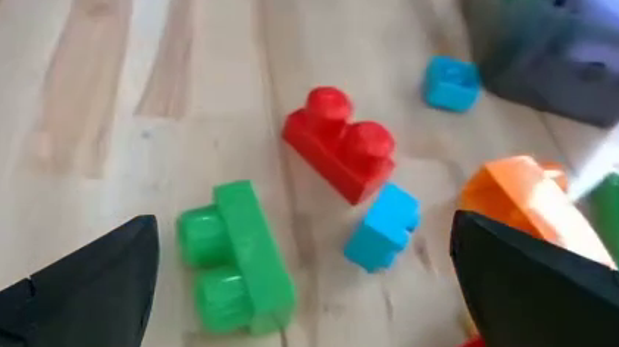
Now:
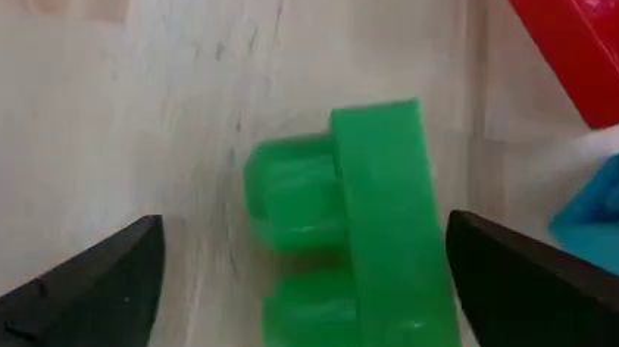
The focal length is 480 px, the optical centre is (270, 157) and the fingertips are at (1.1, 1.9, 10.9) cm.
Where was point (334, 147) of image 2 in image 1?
[216, 207]
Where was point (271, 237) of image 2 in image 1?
[191, 252]
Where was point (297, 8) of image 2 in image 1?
[193, 166]
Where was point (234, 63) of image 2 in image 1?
[163, 193]
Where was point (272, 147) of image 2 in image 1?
[187, 212]
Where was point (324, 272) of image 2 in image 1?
[221, 265]
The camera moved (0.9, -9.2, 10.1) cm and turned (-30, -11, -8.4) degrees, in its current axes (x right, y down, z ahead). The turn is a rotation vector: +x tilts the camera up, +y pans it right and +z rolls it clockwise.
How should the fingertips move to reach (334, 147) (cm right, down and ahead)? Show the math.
Same point in image 1: (216, 207)
Lens distortion: small
With the camera's turn undone = (216, 207) rotated by (30, 11, 8.4) degrees = (322, -59)
Shift in y = -59 − 147 = -206 px
Pixels from centre = -59 − 157 = -216 px
Depth = (focal length × move down − pixels from centre × move ahead) / shift = (480 × (-9.2) − (-216) × 10.1) / (-206) = (-4416 − (-2181.6)) / (-206) = -2234.4 / (-206) = 10.8 cm
Right of the camera = (x − centre x) × depth / focal length = (334 − 270) × 10.8 / 480 = 1.4 cm
Down from the camera = (y − centre y) × depth / focal length = (147 − 157) × 10.8 / 480 = -0.2 cm
Offset = (right, down, depth) − fingertips = (1.4, -0.2, 10.8) − (1.1, 1.9, 10.9) = (0.3, -2.1, -0.1) cm
Between the fingers? no
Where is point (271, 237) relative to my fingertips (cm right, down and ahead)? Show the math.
Same point in image 1: (191, 252)
Lens distortion: small
With the camera's turn undone = (191, 252) rotated by (30, 11, 8.4) degrees = (290, -12)
Shift in y = -12 − 237 = -249 px
Pixels from centre = -12 − 157 = -169 px
Depth = (focal length × move down − pixels from centre × move ahead) / shift = (480 × (-9.2) − (-169) × 10.1) / (-249) = (-4416 − (-1706.9)) / (-249) = -2709.1 / (-249) = 10.9 cm
Right of the camera = (x − centre x) × depth / focal length = (271 − 270) × 10.9 / 480 = 0.0 cm
Down from the camera = (y − centre y) × depth / focal length = (237 − 157) × 10.9 / 480 = 1.8 cm
Offset = (right, down, depth) − fingertips = (0.0, 1.8, 10.9) − (1.1, 1.9, 10.9) = (-1.1, -0.1, 0.0) cm
Between the fingers? yes
